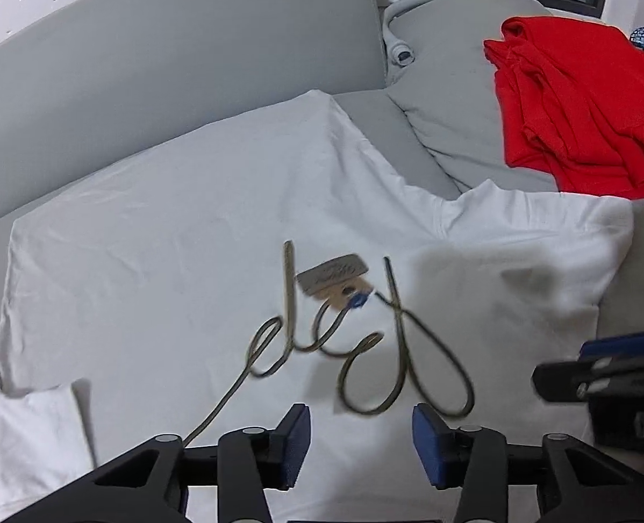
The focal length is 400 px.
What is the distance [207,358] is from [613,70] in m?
0.45

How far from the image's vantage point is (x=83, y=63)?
17.30 inches

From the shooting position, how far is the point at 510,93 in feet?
1.17

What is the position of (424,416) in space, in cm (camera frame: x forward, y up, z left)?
(11.4, -4.8, -3.1)

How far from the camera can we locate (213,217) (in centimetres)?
35.3

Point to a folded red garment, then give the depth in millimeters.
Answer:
(602,100), 279 millimeters

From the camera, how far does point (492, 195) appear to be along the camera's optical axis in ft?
1.09

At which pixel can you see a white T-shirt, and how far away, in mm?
(188, 240), 334 mm

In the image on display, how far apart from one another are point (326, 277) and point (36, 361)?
0.26 meters

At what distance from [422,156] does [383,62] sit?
0.723 feet

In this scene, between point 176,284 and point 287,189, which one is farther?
point 287,189

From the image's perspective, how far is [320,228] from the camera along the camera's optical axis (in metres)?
0.31

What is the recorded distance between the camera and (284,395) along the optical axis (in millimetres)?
209

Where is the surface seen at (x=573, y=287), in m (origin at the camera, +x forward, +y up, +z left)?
(0.242, -0.014, -0.177)

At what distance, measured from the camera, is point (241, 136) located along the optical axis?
457mm

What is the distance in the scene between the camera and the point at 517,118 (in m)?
0.34

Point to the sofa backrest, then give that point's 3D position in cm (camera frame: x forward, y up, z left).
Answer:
(145, 58), at (46.3, 28.7, 24.9)

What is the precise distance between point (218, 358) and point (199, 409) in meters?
0.04

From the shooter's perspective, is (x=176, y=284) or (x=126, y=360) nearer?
(x=126, y=360)

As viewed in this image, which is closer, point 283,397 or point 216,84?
point 283,397
